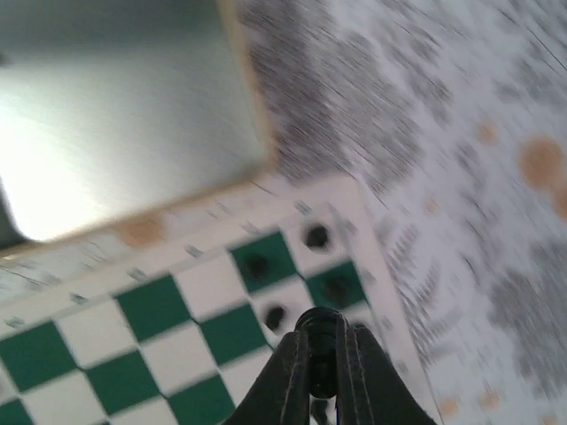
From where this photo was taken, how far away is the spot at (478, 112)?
~25.7 centimetres
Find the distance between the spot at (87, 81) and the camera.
~23.0 centimetres
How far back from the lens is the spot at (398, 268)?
~26.3 centimetres
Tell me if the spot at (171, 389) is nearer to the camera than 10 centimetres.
no
